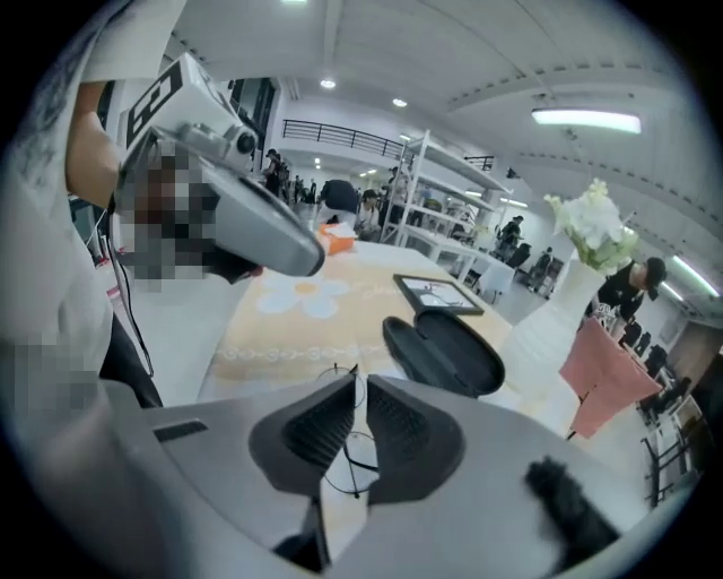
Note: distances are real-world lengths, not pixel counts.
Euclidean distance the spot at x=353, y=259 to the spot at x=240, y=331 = 15 inches.
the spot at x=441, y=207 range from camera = 99 inches.
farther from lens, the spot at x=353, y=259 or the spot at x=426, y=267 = The spot at x=426, y=267.
